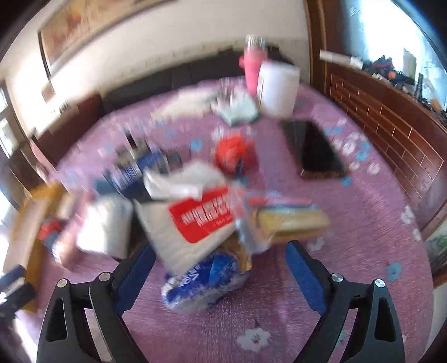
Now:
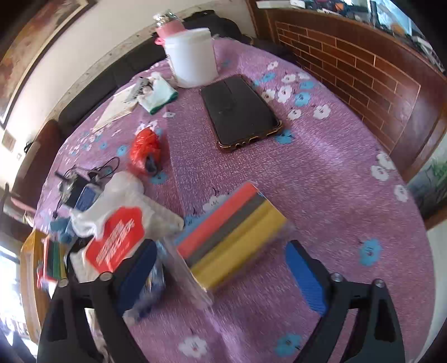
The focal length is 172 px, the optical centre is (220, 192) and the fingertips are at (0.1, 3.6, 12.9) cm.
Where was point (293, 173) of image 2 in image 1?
[350, 207]
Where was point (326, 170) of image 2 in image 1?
[372, 210]
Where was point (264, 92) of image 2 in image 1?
[332, 142]
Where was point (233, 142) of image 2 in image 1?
[312, 173]
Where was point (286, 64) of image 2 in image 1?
[352, 123]
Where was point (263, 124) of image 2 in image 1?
[334, 166]
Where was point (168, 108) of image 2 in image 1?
[250, 126]
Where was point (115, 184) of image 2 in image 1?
[199, 169]
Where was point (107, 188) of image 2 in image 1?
[190, 170]
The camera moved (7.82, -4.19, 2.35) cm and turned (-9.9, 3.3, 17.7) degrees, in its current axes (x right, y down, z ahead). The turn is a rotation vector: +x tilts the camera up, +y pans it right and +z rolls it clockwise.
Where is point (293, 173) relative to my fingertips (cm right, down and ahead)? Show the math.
In image 1: (350, 207)
Lens distortion: too large to triangulate
Depth ≈ 15.0 cm
Right of the camera ≈ 6.8 cm
Down from the camera ≈ -1.8 cm
Offset = (right, down, depth) - fingertips = (6.8, -1.8, 15.0) - (0.1, 3.6, 12.9) = (6.7, -5.4, 2.1) cm
If I closed now, would that point be between the fingertips? no
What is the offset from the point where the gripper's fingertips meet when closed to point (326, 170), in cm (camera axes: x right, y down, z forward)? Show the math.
In image 1: (372, 210)
Lens distortion: too large to triangulate
Depth ≈ 13.8 cm
Right of the camera ≈ 9.9 cm
Down from the camera ≈ -2.1 cm
Offset = (right, down, depth) - fingertips = (9.9, -2.1, 13.8) - (0.1, 3.6, 12.9) = (9.8, -5.7, 0.9) cm
If I closed now, would that point be between the fingertips? no
